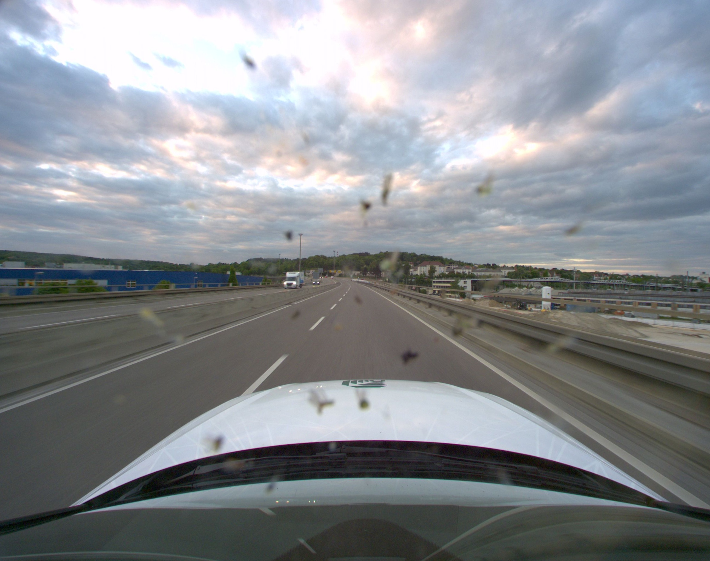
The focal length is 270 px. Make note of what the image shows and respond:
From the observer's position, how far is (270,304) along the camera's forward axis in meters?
16.4

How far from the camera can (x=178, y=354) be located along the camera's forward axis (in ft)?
18.7

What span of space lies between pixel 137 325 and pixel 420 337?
7228 mm

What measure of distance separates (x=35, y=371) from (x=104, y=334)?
1.55 meters

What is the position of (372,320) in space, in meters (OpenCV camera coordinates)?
(0.49, 1.56, 10.01)

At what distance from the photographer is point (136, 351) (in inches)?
227

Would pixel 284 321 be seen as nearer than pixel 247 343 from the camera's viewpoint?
No

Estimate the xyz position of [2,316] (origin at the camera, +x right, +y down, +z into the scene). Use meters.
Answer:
(-14.35, 1.50, 10.67)

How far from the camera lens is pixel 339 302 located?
18.8 metres

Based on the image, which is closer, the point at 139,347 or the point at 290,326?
the point at 139,347

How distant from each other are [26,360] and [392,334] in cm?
711

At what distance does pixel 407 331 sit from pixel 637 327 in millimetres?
100622

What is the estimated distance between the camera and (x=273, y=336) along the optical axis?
7.46 meters

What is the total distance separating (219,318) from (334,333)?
530 cm

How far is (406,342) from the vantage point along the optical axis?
642cm

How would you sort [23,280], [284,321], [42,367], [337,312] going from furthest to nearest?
[23,280]
[337,312]
[284,321]
[42,367]

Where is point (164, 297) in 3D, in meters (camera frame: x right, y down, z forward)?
(-15.03, 1.37, 20.46)

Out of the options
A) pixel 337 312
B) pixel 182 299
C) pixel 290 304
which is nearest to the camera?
pixel 337 312

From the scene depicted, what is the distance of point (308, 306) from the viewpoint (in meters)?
16.1

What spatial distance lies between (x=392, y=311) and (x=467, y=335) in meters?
6.53

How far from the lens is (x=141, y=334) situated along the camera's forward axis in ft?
22.1

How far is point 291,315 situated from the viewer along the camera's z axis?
1213 centimetres

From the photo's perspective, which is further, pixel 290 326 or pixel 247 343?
pixel 290 326
